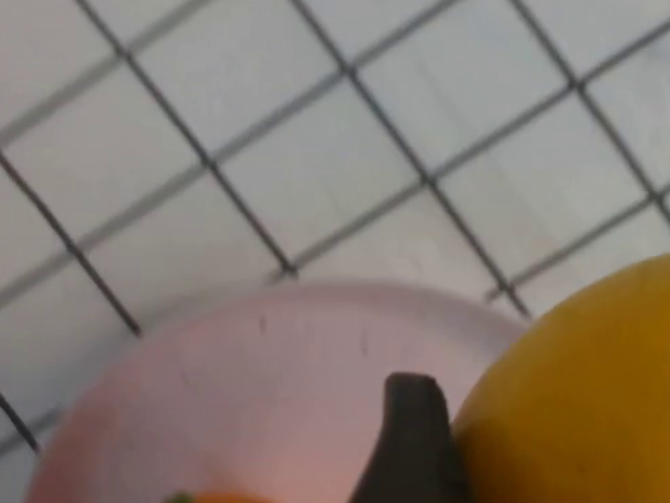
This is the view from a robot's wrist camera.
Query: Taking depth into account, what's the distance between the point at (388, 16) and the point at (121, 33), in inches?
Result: 3.0 in
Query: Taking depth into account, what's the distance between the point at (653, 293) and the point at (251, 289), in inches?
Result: 6.3 in
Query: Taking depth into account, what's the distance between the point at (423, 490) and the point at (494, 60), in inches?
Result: 6.9 in
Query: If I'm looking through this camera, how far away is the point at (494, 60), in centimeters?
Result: 23.3 cm
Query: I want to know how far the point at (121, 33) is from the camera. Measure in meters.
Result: 0.242 m
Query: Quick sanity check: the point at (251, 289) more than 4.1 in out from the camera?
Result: yes
